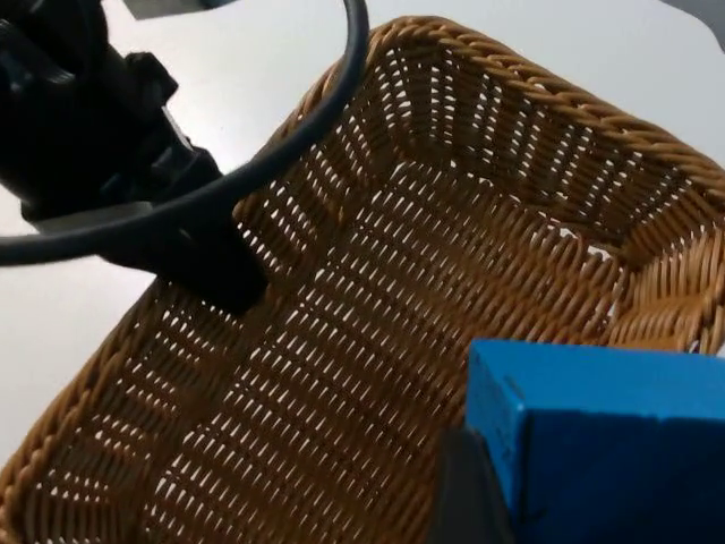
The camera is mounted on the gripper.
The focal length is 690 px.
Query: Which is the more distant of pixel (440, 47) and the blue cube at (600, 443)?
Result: I think pixel (440, 47).
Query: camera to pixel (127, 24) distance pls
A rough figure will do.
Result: Pixel (127, 24) sits about 593 mm away.
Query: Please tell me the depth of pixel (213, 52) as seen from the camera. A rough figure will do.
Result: Estimated at 566 mm.
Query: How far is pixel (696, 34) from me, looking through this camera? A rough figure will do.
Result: Somewhere near 520 mm.
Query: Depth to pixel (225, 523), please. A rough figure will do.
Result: 336 mm.
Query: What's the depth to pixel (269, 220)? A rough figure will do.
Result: Looks like 331 mm.
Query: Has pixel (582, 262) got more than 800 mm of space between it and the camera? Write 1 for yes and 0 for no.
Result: 0
